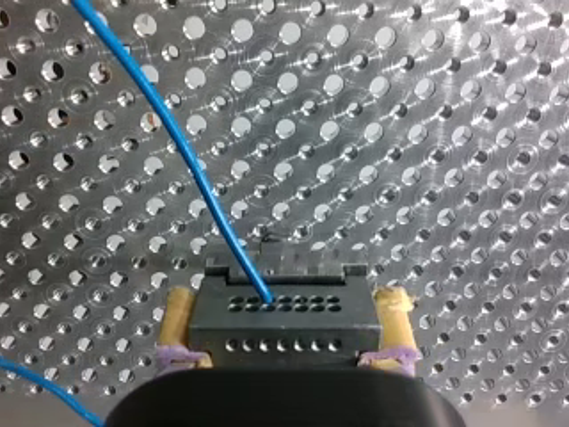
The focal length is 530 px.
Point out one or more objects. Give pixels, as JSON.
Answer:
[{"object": "black connector", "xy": [283, 326]}]

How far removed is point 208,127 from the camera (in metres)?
0.239

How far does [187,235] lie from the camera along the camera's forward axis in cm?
25.9

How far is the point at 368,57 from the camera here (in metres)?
0.230

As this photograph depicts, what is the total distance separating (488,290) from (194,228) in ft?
0.505

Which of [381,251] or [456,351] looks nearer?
[381,251]

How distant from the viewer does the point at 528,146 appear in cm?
24.8

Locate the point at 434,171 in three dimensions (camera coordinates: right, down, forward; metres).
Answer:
(0.070, -0.019, 0.251)

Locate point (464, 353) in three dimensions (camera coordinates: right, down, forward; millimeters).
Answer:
(99, 77, 294)

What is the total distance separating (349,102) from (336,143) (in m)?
0.019

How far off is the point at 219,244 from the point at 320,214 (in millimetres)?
51

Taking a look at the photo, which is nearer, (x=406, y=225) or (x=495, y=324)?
(x=406, y=225)

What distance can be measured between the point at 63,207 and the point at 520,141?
8.42 inches

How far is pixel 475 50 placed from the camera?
0.230 m

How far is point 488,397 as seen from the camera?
0.306m

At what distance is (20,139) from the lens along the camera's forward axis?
23.9 centimetres

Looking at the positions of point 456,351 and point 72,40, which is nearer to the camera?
point 72,40

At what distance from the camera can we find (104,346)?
28.1 centimetres
